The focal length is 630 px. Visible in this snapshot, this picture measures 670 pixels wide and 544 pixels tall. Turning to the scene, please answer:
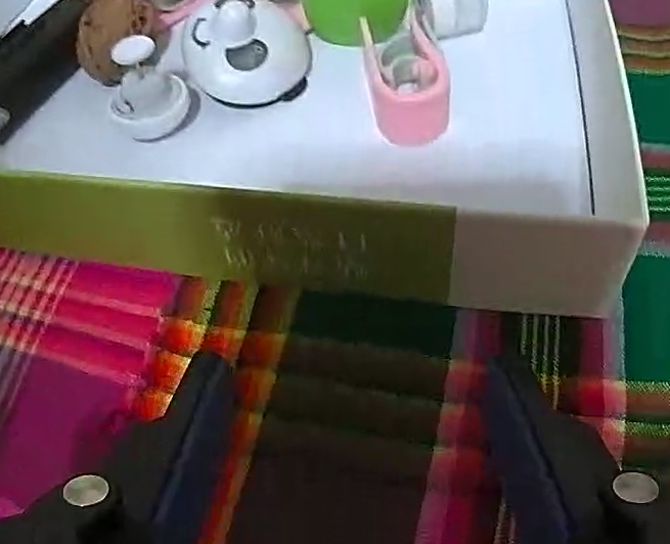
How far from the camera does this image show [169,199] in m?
0.129

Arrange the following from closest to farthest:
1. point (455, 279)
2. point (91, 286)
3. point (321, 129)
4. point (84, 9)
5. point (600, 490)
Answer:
point (600, 490) → point (455, 279) → point (91, 286) → point (321, 129) → point (84, 9)

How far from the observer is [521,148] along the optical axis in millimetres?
167

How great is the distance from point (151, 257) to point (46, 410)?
0.152 feet

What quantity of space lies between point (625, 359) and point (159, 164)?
0.449 feet

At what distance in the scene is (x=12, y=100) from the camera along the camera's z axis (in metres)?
0.188

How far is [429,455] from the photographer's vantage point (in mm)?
124

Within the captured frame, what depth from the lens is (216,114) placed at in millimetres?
189

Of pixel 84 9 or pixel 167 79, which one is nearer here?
pixel 167 79

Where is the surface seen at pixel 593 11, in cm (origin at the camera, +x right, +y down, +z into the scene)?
(7.6, -7.5, 16.3)

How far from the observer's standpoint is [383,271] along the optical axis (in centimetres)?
13.4

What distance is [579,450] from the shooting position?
0.085 metres

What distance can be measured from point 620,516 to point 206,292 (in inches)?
4.28

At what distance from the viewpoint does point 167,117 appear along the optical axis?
0.176 metres

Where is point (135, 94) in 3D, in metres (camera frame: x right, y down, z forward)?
(-0.058, -0.051, 0.171)

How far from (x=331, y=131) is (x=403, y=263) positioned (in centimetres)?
6.4

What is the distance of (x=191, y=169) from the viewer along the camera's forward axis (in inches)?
6.95

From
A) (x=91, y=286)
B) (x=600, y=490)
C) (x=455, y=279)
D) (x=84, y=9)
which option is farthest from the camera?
(x=84, y=9)

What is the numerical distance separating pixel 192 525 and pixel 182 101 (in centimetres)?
12.8

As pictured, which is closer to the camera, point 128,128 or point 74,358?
point 74,358

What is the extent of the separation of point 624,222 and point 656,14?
14.3cm

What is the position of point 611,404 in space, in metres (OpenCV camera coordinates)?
(0.059, 0.029, 0.124)
